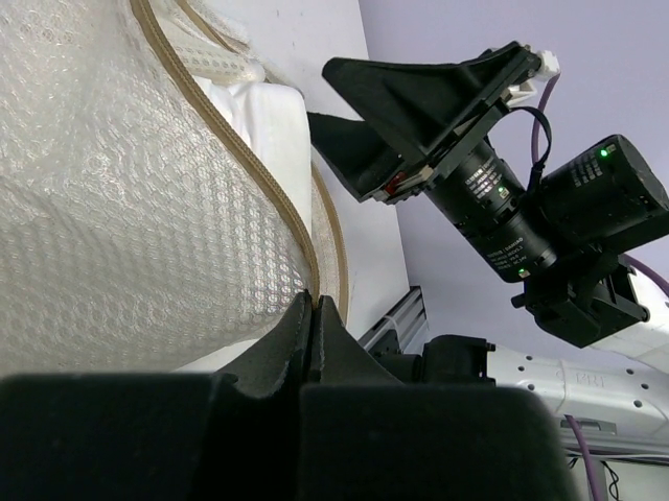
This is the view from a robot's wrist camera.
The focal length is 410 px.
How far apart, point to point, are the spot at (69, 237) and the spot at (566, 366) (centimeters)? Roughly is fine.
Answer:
About 48 cm
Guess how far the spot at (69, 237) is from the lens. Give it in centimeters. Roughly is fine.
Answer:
About 14 cm
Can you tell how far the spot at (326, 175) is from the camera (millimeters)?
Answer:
About 505 mm
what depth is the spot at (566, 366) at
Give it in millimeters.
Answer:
About 445 mm
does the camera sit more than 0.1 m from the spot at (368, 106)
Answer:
Yes
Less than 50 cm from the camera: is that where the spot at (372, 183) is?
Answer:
Yes
